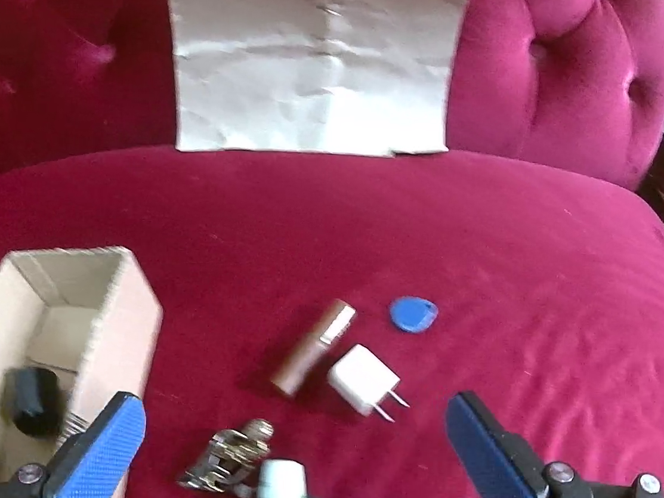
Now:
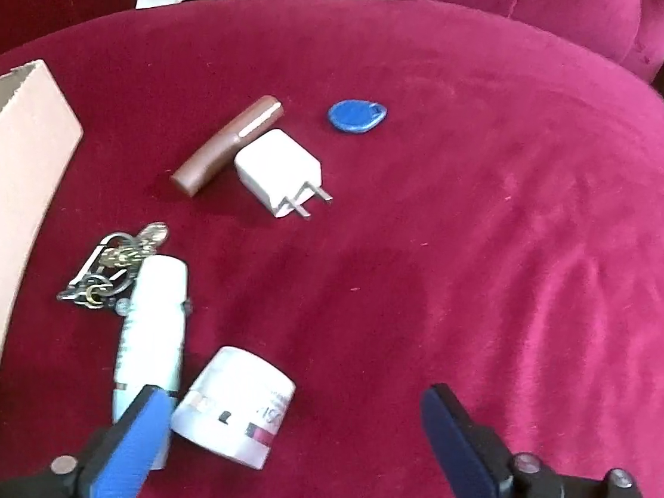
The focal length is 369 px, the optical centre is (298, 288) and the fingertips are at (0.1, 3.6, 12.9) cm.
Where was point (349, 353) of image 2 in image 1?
out of view
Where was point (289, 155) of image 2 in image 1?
[373, 370]
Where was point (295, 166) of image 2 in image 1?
[378, 379]
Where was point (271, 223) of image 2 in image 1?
[356, 419]
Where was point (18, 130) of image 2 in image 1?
[117, 330]
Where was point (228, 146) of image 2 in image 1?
[316, 353]
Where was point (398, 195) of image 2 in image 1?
[451, 385]
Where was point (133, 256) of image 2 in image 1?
[249, 452]
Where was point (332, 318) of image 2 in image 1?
[410, 491]
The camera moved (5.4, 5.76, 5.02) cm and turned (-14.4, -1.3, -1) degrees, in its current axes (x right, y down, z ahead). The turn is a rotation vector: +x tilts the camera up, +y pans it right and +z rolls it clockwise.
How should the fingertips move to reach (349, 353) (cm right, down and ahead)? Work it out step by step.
In image 1: out of view, so can't triangulate
Depth: about 15.3 cm
Right of the camera = (x - centre x) * depth / focal length = (349 - 298) * 15.3 / 369 = 2.1 cm
Down from the camera = (y - centre y) * depth / focal length = (353 - 288) * 15.3 / 369 = 2.7 cm
From the fingertips = (right, down, depth) - fingertips = (2.1, 2.7, 15.3) - (0.1, 3.6, 12.9) = (2.0, -0.9, 2.4) cm
Between the fingers? no
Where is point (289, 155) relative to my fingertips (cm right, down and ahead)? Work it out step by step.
In image 1: (373, 370)
Lens distortion: too large to triangulate
Depth: about 16.3 cm
Right of the camera: about -0.4 cm
Down from the camera: about -6.1 cm
From the fingertips = (right, down, depth) - fingertips = (-0.4, -6.1, 16.3) - (0.1, 3.6, 12.9) = (-0.5, -9.7, 3.4) cm
Between the fingers? no
